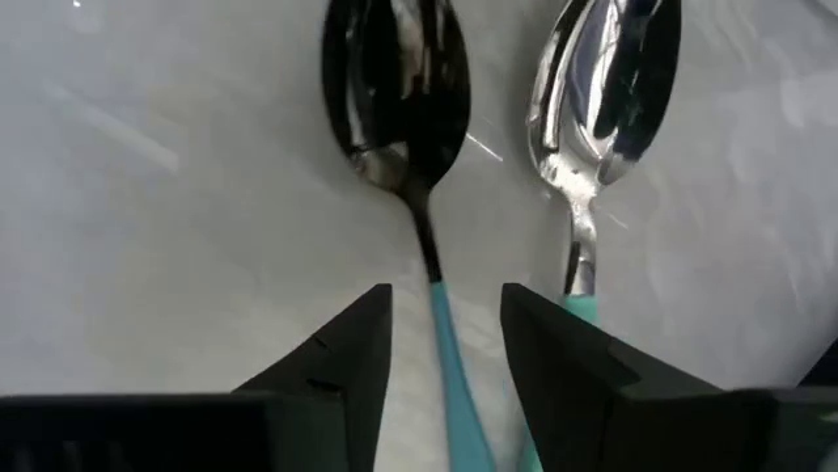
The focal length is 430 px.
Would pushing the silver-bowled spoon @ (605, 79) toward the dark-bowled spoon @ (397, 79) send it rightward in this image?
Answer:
no
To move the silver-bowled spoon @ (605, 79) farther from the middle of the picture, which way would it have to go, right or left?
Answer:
right
